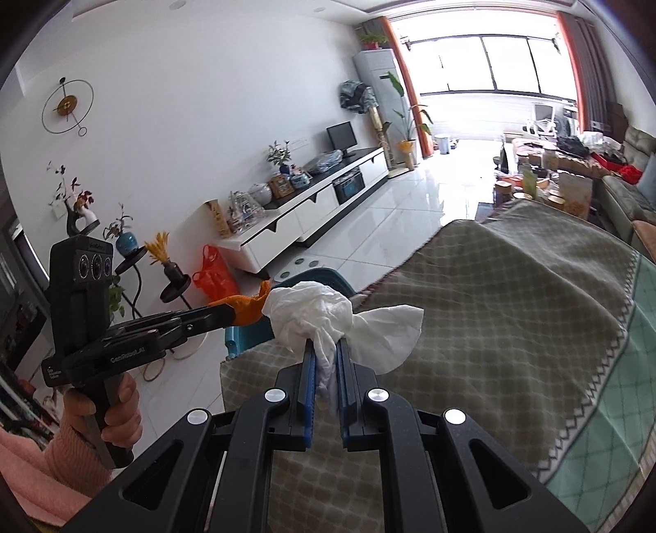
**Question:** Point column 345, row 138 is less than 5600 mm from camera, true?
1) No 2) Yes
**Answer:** 2)

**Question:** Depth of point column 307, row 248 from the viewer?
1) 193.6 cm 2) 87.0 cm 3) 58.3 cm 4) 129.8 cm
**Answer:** 1)

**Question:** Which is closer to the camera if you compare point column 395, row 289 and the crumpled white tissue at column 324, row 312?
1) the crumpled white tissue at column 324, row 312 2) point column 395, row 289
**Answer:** 1)

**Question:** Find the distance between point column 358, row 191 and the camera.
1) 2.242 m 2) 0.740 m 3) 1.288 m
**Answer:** 1)

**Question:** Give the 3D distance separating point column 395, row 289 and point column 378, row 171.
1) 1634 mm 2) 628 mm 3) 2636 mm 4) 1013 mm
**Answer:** 3)

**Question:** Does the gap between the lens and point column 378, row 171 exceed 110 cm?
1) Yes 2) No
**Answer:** 1)

